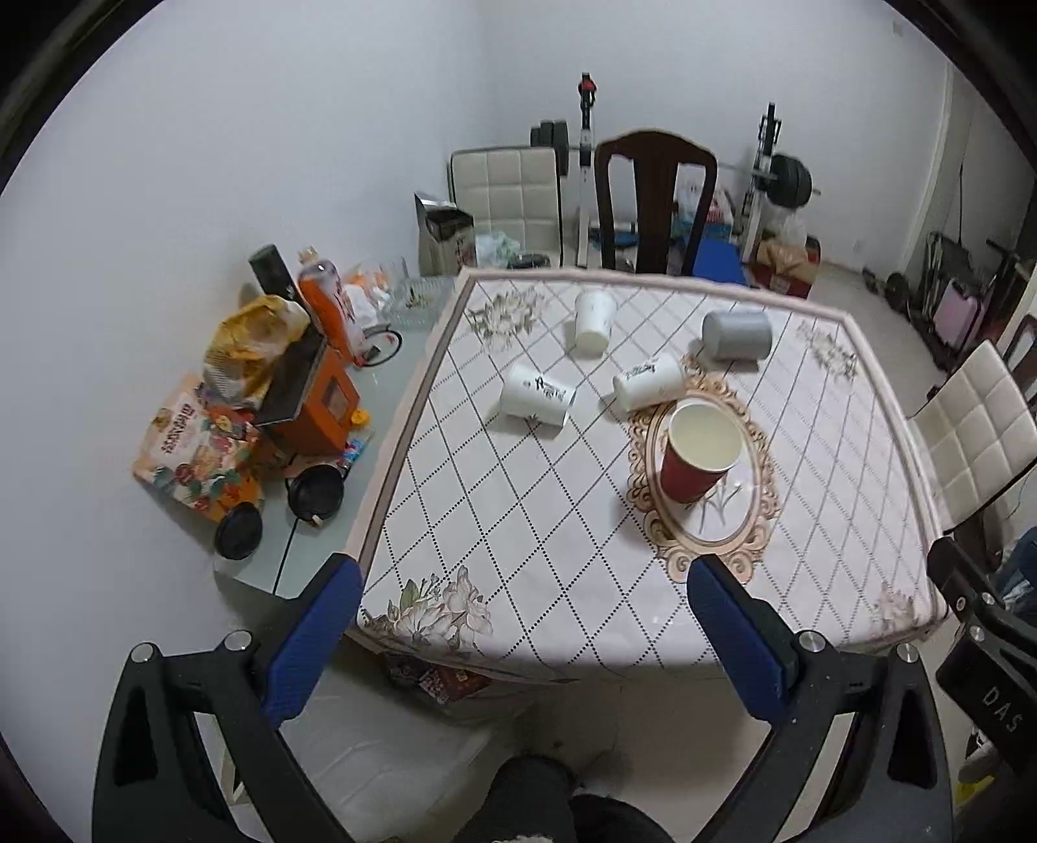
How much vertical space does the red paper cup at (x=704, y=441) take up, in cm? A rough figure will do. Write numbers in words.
Eleven centimetres.
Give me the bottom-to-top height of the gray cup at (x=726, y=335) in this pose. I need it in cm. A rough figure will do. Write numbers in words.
Eight centimetres.
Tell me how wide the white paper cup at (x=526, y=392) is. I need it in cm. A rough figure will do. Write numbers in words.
Six centimetres.
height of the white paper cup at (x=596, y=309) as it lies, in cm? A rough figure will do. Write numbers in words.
Six centimetres.
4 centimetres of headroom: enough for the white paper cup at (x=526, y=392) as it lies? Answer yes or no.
No.
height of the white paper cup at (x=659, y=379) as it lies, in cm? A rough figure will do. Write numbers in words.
Seven centimetres.
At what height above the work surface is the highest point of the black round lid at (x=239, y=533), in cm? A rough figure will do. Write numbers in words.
Eight centimetres.
